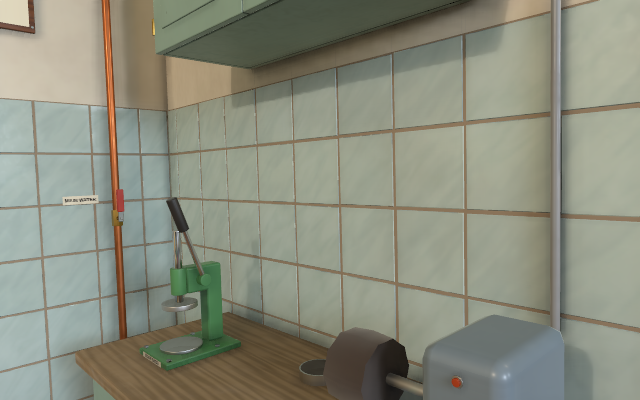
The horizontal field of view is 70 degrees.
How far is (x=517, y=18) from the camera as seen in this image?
0.711 meters

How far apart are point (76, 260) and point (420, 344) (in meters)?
1.065

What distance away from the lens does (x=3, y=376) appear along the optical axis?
4.175 ft

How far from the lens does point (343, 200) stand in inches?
39.37

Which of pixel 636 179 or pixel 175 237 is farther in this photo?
pixel 175 237

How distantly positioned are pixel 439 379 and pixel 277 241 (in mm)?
707

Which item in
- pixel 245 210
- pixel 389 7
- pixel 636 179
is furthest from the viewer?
pixel 245 210

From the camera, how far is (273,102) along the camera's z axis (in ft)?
3.793

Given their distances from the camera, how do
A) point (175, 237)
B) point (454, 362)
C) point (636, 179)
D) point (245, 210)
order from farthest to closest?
point (245, 210) → point (175, 237) → point (636, 179) → point (454, 362)

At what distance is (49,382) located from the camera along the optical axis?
1.352 meters

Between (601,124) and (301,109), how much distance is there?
629mm

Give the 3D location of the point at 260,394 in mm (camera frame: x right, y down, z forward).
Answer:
(-109, 356, 844)

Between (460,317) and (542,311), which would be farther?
(460,317)

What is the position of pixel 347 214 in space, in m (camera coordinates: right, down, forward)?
(0.059, 0.031, 0.994)

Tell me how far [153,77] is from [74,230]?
21.92 inches

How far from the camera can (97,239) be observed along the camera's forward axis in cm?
143.4

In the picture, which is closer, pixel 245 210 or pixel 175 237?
pixel 175 237

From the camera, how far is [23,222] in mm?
1296

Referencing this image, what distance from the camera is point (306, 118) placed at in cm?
107.0

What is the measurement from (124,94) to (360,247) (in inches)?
38.59

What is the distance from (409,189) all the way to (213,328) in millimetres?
571

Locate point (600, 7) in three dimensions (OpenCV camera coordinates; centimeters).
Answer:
(38.2, -26.2, 62.8)

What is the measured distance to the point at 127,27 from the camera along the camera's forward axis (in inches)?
58.38
